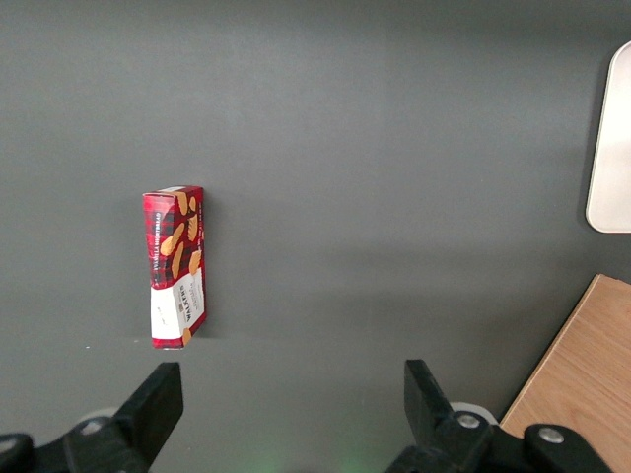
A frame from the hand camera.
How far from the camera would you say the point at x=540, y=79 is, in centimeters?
50.9 cm, roughly.
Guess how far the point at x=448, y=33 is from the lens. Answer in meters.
Somewhere near 0.493 m.
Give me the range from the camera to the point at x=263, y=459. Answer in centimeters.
That's 64.4 cm.
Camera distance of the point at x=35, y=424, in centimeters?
Around 63.4 cm.
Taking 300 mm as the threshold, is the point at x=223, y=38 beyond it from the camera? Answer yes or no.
yes
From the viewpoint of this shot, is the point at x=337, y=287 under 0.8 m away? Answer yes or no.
yes
